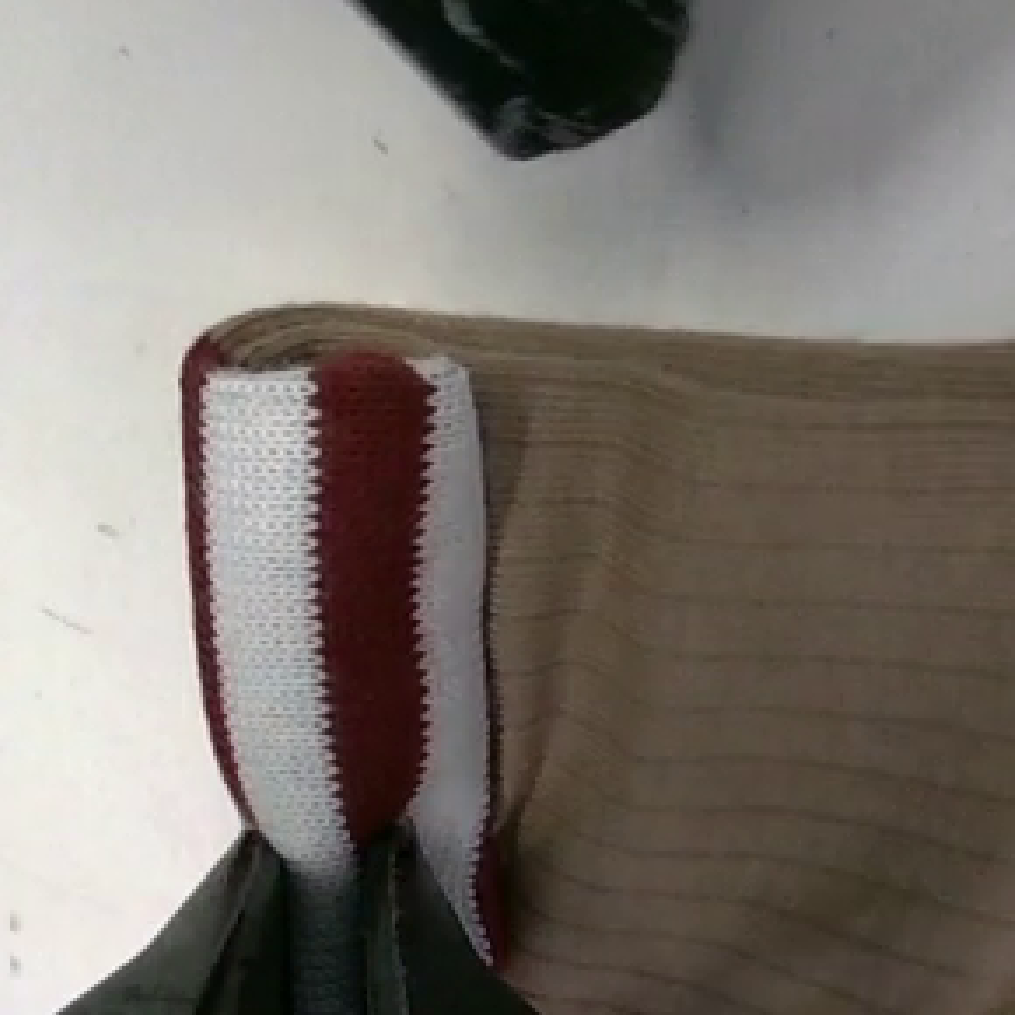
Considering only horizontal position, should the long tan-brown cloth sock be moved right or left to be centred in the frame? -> left
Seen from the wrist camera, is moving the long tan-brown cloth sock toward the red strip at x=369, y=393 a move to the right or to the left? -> left
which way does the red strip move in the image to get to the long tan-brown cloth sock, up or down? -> down
